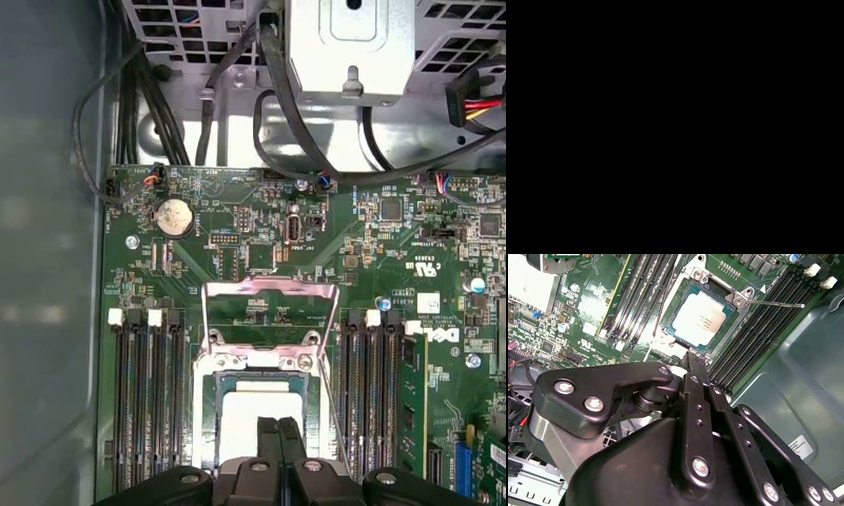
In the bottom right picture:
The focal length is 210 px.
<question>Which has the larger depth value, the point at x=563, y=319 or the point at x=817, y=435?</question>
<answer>the point at x=563, y=319</answer>
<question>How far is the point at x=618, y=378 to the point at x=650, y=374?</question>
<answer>2.0 centimetres</answer>
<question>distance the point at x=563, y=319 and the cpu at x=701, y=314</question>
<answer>14.2 centimetres</answer>
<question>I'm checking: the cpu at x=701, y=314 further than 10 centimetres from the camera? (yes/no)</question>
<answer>yes</answer>
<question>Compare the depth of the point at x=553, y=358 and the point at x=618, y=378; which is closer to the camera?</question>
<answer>the point at x=618, y=378</answer>
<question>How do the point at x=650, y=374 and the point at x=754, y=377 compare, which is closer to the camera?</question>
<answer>the point at x=650, y=374</answer>
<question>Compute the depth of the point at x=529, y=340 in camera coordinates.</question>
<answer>23.2 centimetres</answer>
